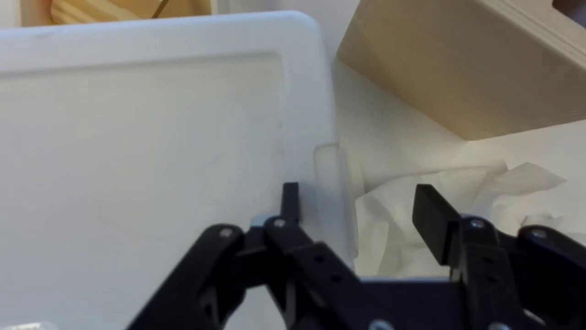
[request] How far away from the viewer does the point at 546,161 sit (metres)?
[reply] Approximately 0.299 m
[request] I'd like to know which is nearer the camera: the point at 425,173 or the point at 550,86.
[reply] The point at 550,86
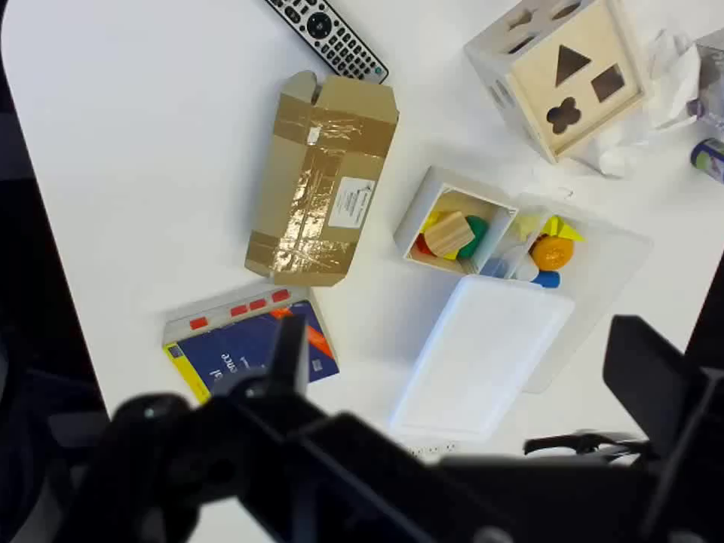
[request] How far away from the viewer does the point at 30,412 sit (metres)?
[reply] Approximately 1.131 m
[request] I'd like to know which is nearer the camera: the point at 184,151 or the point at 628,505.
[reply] The point at 628,505
